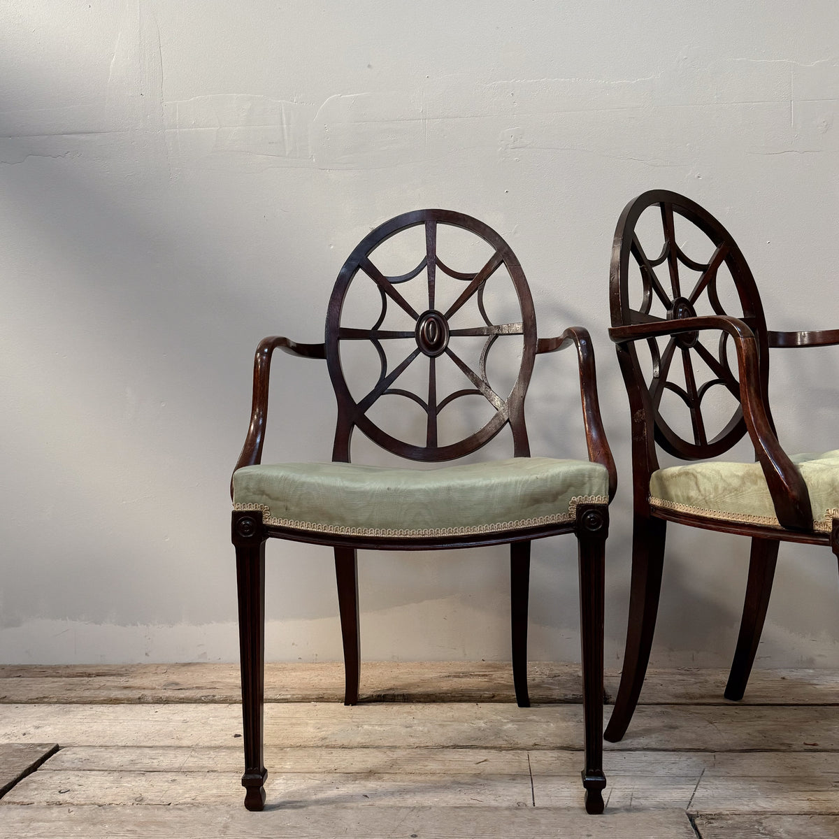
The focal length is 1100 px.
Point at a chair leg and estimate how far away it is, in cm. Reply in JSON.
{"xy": [592, 649], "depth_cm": 154.1}
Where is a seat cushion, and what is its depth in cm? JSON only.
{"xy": [419, 495], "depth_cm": 149.6}
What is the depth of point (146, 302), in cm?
222.7
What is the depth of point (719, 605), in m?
2.148
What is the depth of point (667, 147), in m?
2.167
